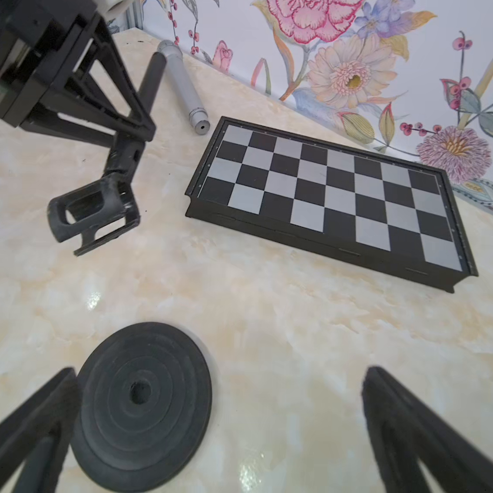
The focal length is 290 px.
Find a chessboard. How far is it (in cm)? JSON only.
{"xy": [356, 206], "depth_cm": 34.6}
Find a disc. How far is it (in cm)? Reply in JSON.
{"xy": [145, 376], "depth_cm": 24.6}
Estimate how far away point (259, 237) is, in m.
0.354
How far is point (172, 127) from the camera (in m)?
0.469
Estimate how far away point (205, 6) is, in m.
0.568
